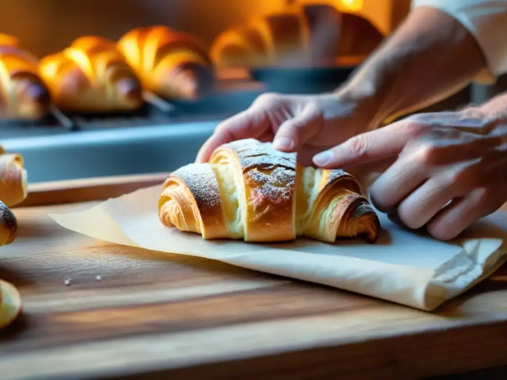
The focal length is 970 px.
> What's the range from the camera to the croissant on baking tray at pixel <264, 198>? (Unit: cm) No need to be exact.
around 71 cm
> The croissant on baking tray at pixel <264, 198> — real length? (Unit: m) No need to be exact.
around 0.15 m
